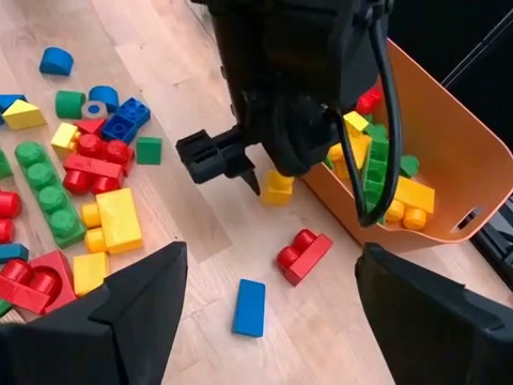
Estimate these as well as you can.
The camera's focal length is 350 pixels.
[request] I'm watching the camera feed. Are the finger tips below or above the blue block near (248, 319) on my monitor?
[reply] Above
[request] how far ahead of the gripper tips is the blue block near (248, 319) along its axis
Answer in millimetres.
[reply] 199 millimetres
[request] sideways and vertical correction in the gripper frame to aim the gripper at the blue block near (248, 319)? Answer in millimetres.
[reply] Left: 4 millimetres, down: 195 millimetres
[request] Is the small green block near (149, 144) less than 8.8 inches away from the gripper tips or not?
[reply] No
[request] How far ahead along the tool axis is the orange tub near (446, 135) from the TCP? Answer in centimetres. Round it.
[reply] 34 centimetres
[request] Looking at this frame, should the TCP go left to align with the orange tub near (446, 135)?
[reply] No
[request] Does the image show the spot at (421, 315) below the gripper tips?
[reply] Yes
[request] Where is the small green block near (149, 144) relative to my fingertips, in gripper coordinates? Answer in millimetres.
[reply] Left: 128 millimetres, down: 39 millimetres, forward: 334 millimetres
